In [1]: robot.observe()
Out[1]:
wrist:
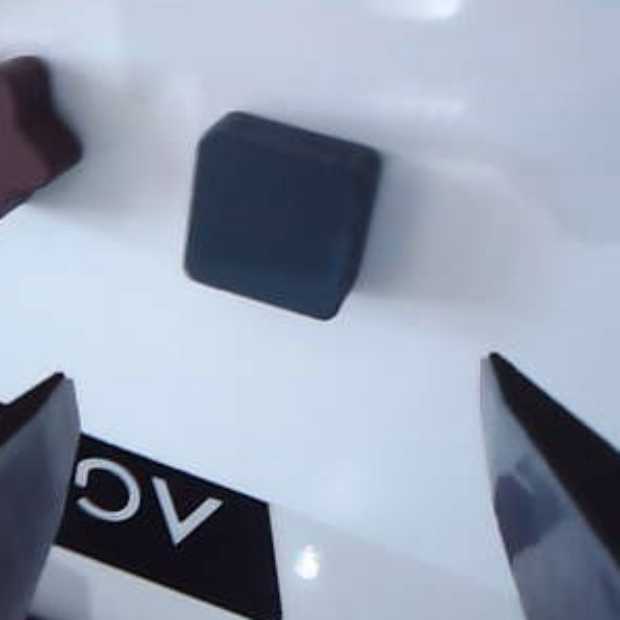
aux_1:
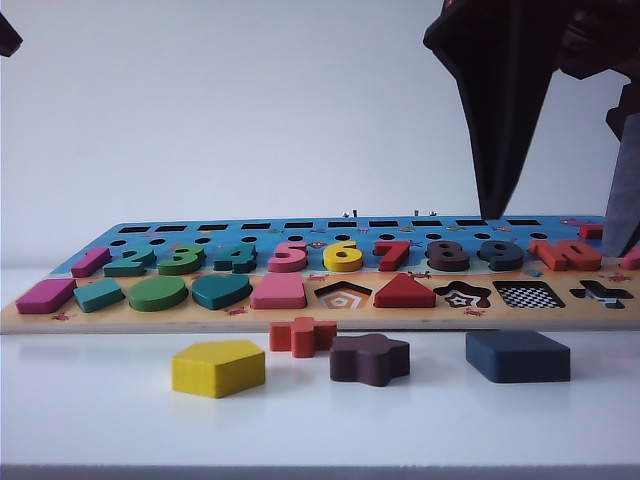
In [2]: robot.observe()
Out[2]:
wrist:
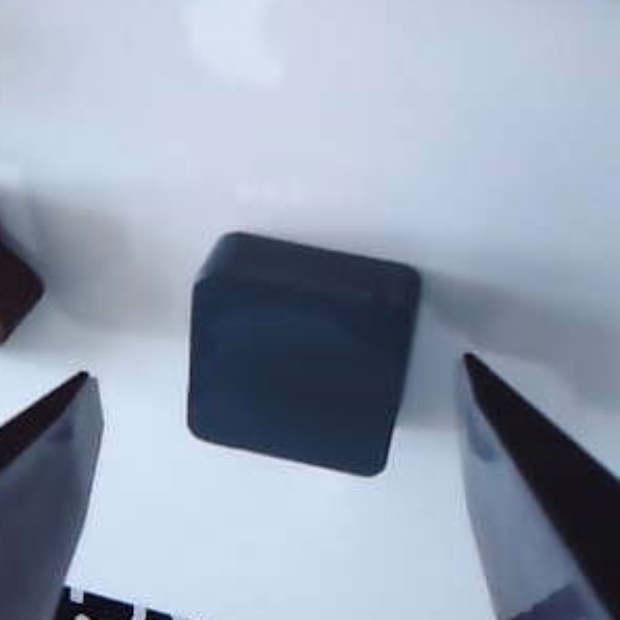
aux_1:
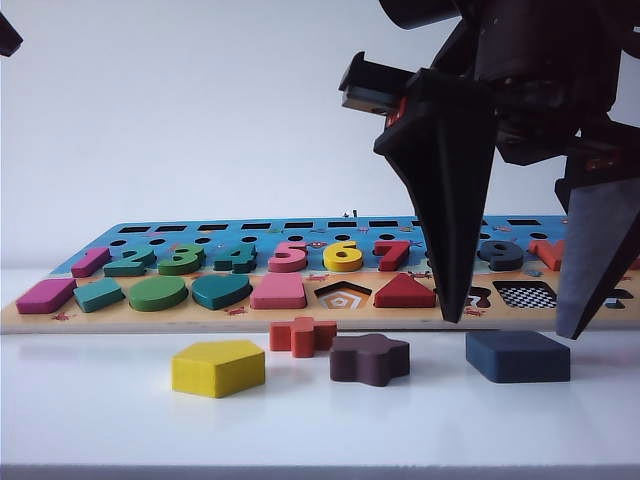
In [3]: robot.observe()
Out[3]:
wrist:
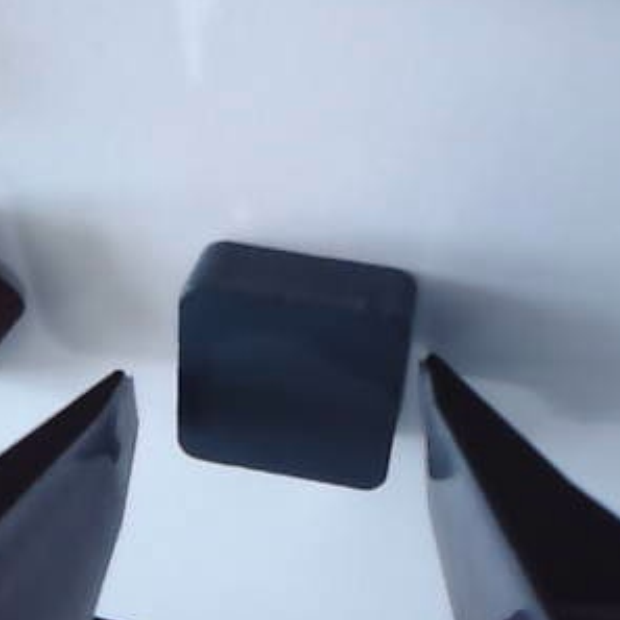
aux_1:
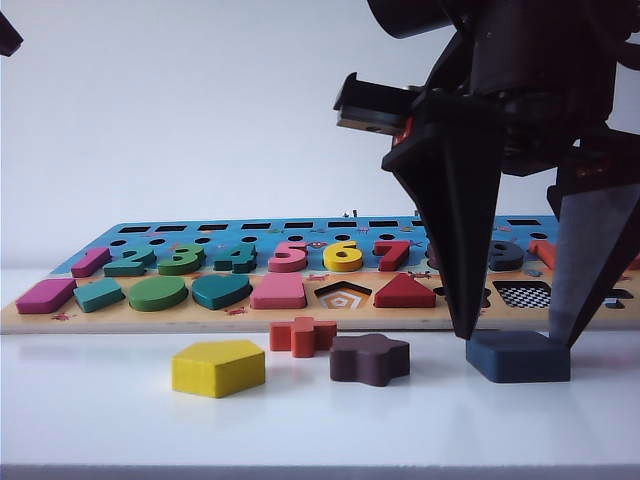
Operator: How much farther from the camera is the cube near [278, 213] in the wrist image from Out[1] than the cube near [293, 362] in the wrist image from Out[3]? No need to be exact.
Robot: 40 mm.
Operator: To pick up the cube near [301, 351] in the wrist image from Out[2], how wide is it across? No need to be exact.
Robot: 32 mm.
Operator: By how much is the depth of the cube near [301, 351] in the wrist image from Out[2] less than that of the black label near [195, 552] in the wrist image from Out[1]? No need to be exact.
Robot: 155 mm.
